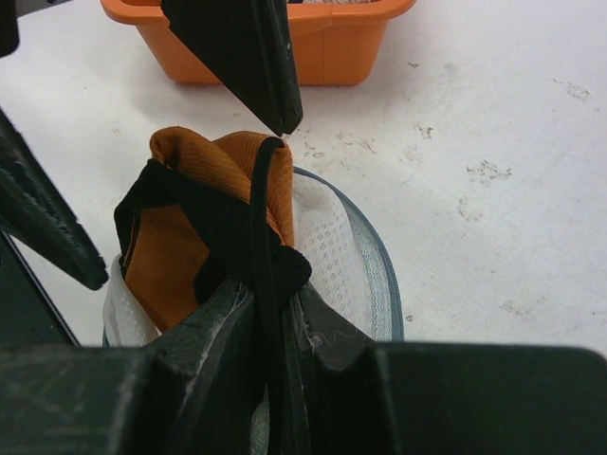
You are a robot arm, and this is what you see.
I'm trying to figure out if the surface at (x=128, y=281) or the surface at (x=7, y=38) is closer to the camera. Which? The surface at (x=7, y=38).
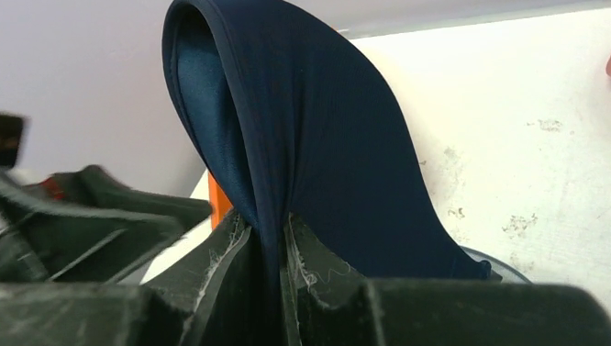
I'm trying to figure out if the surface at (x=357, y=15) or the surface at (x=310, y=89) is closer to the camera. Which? The surface at (x=310, y=89).
